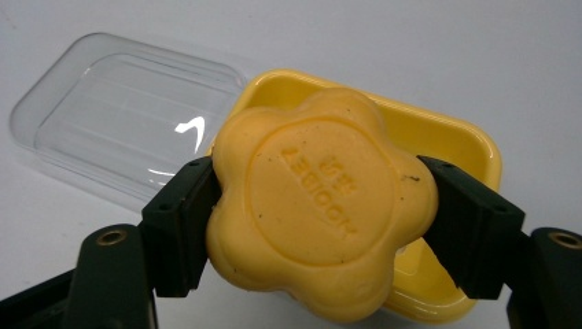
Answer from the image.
(1) Which one's further back, the point at column 449, row 133 or the point at column 371, row 65?
Solution: the point at column 371, row 65
(2) Depth of the flower-shaped soap bar at column 319, row 206 from the viewer, in mm? No need to be exact.
Solution: ~67 millimetres
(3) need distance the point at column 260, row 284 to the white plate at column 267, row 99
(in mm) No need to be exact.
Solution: white plate not found
(4) At which pixel can you see a yellow dish, and how far away, in mm?
Solution: column 455, row 144, 146 millimetres
